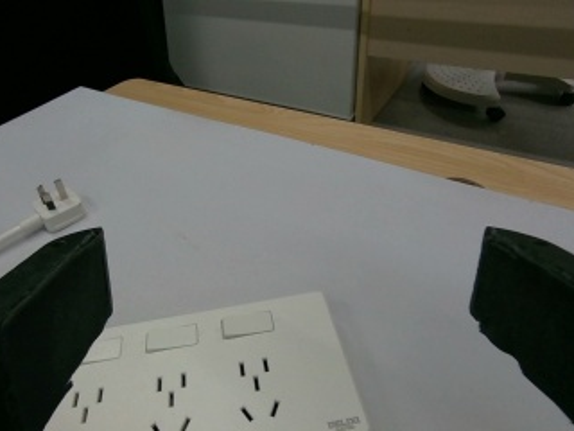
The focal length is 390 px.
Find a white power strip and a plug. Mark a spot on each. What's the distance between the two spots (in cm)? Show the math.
White power strip: at (235, 367), depth: about 20.6 cm
Plug: at (61, 211), depth: about 33.9 cm
Gap across the image: about 17.9 cm
Depth gap = 33.9 - 20.6 = 13.3 cm
Distance = sqrt(gap across the image^2 + depth gap^2) = sqrt(17.9^2 + 13.3^2) = 22.3 cm
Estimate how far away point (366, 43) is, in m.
1.344
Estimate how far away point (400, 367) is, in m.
0.223
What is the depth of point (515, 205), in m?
0.314
